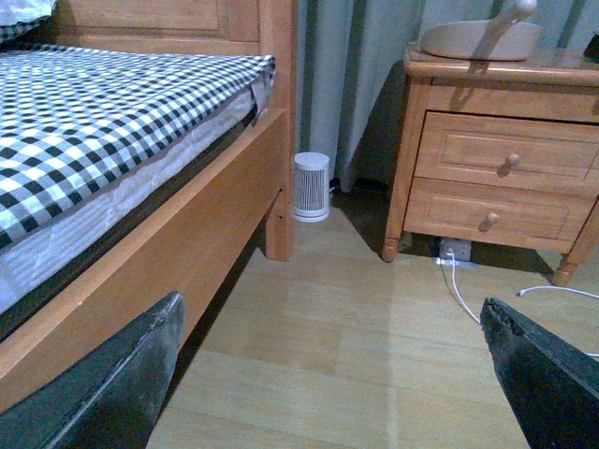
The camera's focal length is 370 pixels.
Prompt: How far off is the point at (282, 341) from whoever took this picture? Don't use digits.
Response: seven hundred sixty-six millimetres

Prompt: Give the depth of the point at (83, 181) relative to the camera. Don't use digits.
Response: two hundred seventy-one millimetres

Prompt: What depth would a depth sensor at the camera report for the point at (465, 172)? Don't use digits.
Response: eight hundred twenty-six millimetres

